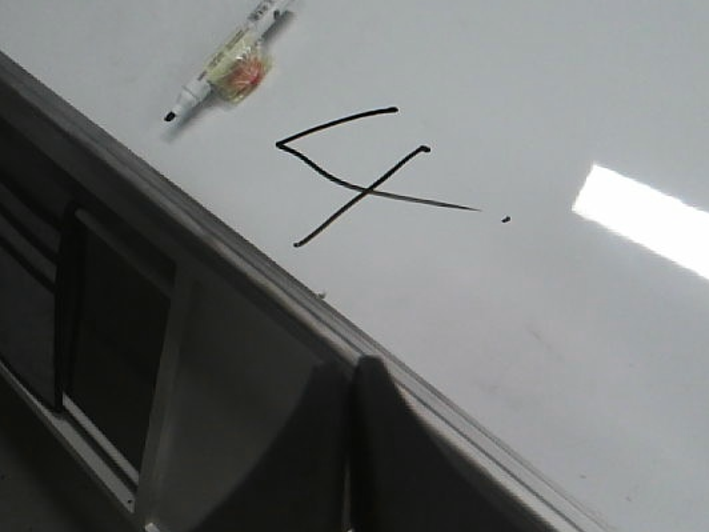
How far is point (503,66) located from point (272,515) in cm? About 38.9 centimetres, straight-line.
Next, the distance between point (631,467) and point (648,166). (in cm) About 16.4 centimetres, straight-line.
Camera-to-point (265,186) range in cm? Maybe 42.8 centimetres.
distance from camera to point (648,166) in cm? Depth: 37.0 centimetres.
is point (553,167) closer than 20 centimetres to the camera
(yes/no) No.
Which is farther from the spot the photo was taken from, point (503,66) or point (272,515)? Looks like point (503,66).
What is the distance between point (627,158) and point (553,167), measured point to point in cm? About 4.0 centimetres, straight-line.
